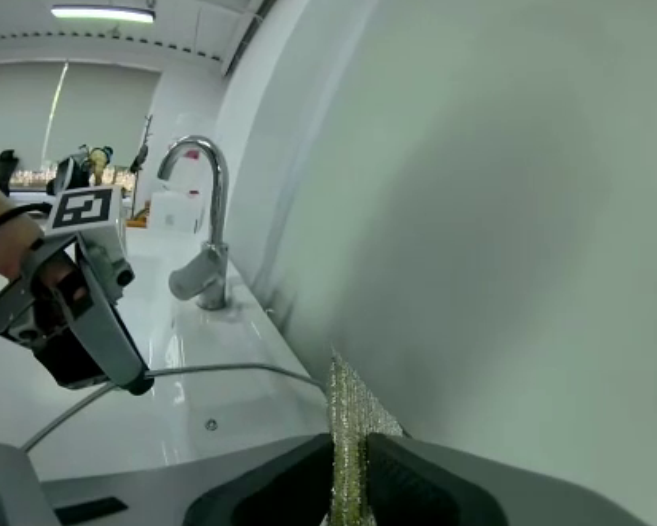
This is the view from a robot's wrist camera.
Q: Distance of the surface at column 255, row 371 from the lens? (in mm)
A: 260
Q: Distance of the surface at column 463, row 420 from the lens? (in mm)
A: 205
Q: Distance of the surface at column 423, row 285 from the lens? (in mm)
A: 290
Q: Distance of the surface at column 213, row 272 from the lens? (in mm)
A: 303
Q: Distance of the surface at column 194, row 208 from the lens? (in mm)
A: 1358
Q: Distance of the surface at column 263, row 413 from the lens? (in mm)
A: 204
